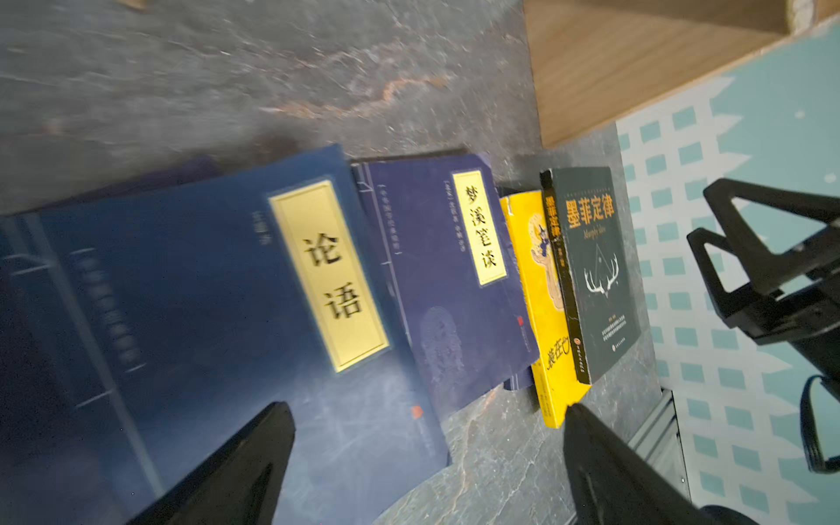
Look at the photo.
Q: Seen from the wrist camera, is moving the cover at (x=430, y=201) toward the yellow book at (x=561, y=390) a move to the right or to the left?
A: Right.
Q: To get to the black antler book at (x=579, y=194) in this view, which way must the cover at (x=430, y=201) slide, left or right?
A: Right.
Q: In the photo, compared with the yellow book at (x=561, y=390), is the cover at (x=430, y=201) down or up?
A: Up.
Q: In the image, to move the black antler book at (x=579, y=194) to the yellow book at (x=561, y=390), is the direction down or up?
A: Down.
